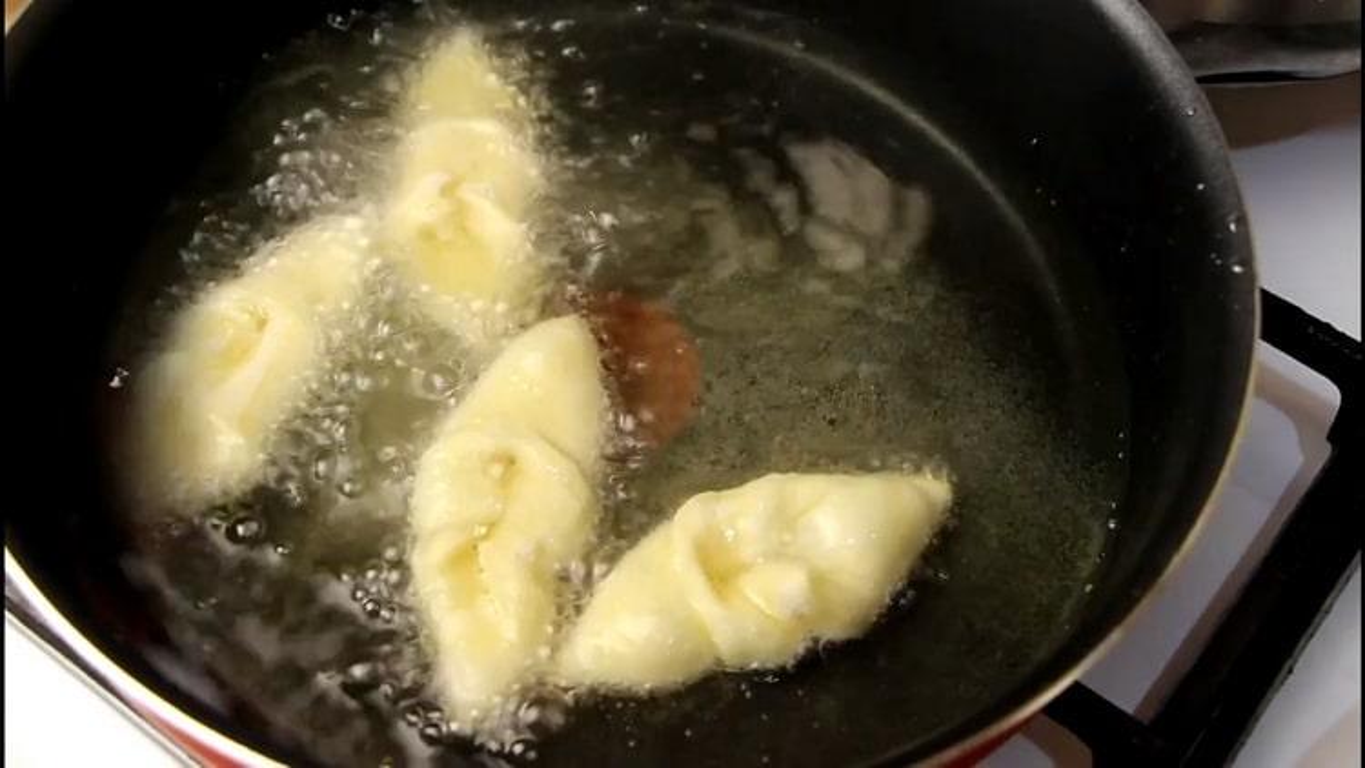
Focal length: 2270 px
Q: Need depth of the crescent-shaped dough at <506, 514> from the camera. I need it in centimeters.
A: 46.9 cm
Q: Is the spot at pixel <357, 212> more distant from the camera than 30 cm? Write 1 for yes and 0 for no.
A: 1
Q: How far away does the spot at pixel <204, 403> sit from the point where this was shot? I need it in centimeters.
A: 48.8 cm
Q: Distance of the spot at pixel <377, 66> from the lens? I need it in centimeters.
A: 56.6 cm
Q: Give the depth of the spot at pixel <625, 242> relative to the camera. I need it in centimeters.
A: 52.8 cm
